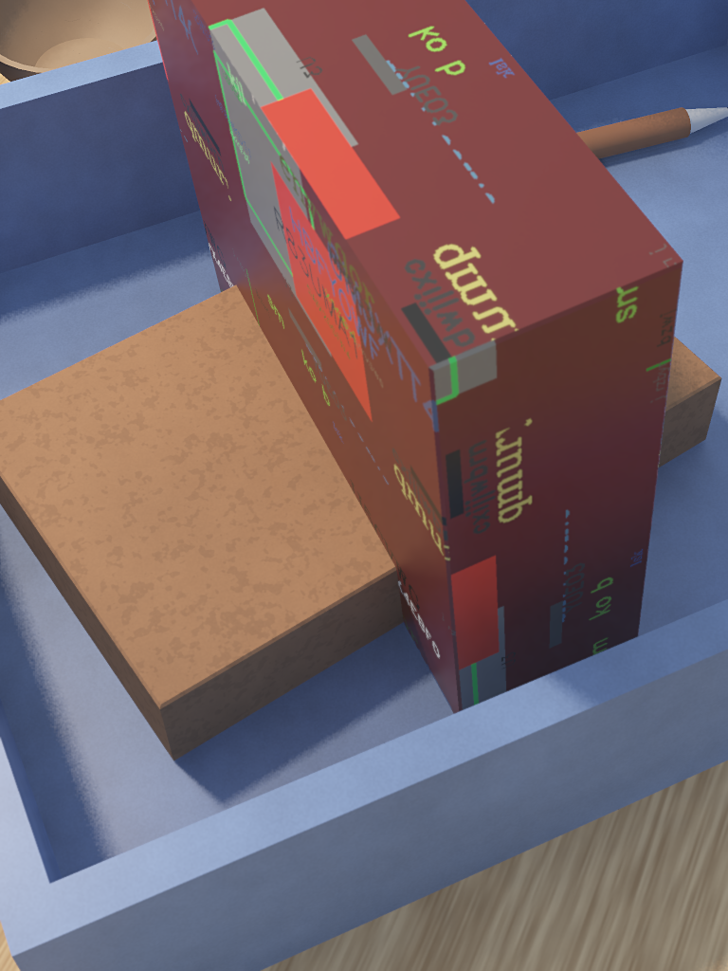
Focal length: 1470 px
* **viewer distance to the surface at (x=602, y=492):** 0.372 m
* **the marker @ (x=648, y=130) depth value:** 0.587 m
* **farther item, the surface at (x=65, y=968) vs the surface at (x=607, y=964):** the surface at (x=607, y=964)
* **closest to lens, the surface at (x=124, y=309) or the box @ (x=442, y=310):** the box @ (x=442, y=310)
